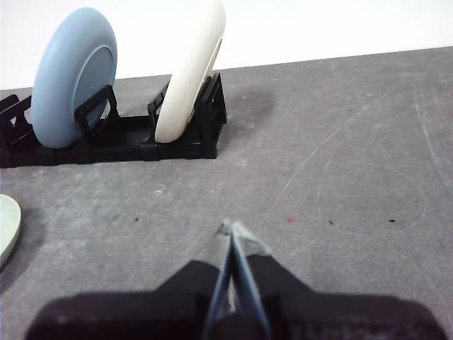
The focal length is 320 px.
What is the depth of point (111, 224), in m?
0.33
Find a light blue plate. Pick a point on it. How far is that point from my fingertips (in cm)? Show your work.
Where the fingertips would meet: pixel (231, 230), depth ≈ 13.4 cm
Light blue plate: pixel (78, 65), depth ≈ 38.0 cm
Forward = object depth − fingertip depth = 38.0 − 13.4 = 24.6 cm
Right of the fingertips ≈ -18.2 cm
Down from the fingertips ≈ -14.9 cm
Distance = √(forward² + right² + down²) = √(24.6² + (-18.2)² + (-14.9)²) = 34.0 cm
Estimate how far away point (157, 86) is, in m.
0.71
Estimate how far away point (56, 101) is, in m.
0.37
